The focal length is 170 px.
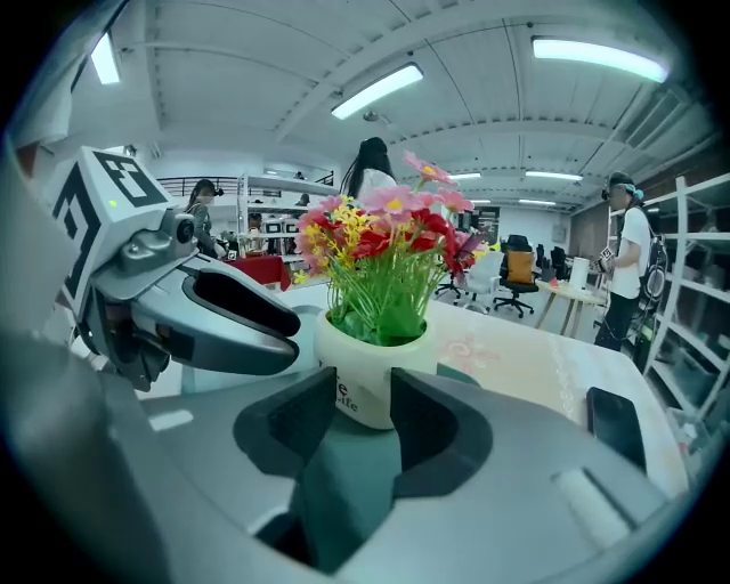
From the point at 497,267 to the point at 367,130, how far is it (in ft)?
10.04

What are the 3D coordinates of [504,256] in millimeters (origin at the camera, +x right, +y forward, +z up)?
(2087, 2185, 458)

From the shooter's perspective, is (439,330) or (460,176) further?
(460,176)

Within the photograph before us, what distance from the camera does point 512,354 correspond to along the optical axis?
0.20 metres

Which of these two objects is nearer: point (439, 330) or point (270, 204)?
point (439, 330)

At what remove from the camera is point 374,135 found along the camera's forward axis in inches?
101.28

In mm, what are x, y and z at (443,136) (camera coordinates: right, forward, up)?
(1331, 2291, 2605)

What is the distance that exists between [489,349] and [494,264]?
7.801ft

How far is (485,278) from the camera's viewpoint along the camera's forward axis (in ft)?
6.74

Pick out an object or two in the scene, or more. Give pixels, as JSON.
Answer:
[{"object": "pot", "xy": [372, 354]}]

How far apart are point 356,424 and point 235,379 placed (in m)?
0.14

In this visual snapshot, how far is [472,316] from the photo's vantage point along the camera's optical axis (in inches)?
13.04

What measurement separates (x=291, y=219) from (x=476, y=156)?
4.00 meters

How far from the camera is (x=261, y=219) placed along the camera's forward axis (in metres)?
2.29

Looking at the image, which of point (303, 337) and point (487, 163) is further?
point (487, 163)

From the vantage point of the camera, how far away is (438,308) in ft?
1.23

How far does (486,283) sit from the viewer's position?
200.8 cm

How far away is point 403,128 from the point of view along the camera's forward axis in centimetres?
229.5
